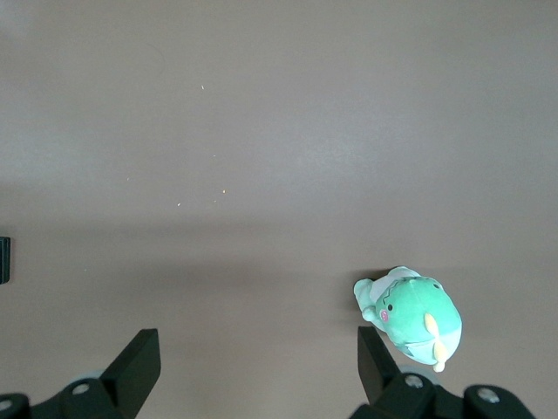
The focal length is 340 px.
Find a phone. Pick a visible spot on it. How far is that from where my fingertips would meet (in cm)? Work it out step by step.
Where the fingertips would meet: pixel (258, 333), depth ≈ 16.4 cm
Phone: pixel (4, 258), depth ≈ 58.5 cm
Ahead = object depth - fingertip depth = 58.5 - 16.4 = 42.1 cm
Right of the fingertips ≈ -47.3 cm
Down from the fingertips ≈ 2.4 cm
Straight-line distance = √(ahead² + right² + down²) = √(42.1² + (-47.3)² + 2.4²) = 63.4 cm
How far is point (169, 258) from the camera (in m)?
0.595
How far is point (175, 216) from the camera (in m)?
0.589
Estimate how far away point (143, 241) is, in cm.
59.3
